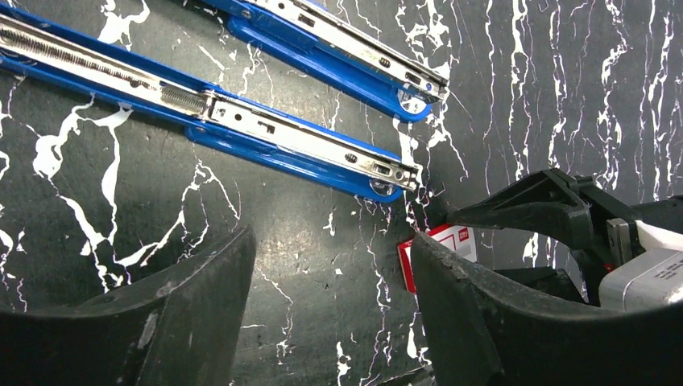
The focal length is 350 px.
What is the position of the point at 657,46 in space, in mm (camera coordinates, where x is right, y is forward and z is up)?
(402, 430, 188)

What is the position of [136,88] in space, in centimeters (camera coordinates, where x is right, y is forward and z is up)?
(-9.5, 16.4, 5.2)

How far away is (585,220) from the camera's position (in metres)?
0.173

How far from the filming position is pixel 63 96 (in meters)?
0.170

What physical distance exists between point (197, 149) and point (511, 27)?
0.291m

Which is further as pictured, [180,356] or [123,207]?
[123,207]

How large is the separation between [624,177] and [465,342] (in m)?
0.465

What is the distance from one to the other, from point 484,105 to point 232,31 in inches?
8.46

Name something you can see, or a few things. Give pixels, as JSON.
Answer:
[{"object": "stapler", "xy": [322, 163]}]

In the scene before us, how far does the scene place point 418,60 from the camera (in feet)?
0.873

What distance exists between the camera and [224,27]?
0.662 ft

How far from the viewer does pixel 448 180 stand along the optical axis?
11.36 inches

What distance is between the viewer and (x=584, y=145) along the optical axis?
374 mm

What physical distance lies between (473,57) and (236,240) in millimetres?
261

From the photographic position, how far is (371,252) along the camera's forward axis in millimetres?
259

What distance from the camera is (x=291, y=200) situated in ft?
0.748

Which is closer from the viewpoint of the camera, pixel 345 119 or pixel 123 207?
pixel 123 207

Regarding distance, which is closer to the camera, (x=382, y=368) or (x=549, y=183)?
(x=549, y=183)
